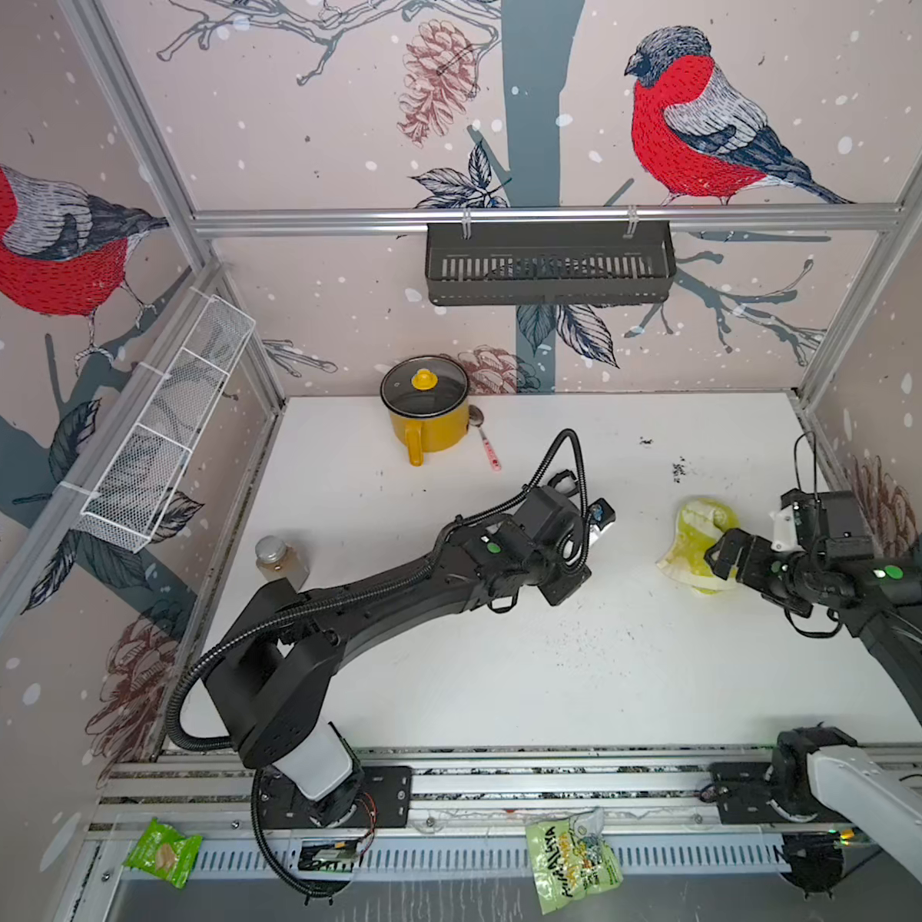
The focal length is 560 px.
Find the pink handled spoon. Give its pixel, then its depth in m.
(475, 416), 1.187 m
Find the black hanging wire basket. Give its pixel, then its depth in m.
(629, 262), 0.957 m
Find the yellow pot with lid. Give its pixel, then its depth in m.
(424, 396), 1.087 m
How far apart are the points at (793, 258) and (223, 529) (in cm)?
118.9
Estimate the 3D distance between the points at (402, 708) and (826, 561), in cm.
62.6
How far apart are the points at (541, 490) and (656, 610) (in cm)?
40.7
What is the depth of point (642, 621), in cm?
90.7
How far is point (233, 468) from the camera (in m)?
1.150
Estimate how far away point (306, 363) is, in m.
1.204
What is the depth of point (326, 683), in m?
0.444
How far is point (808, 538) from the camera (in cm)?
62.1
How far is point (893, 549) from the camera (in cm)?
99.6
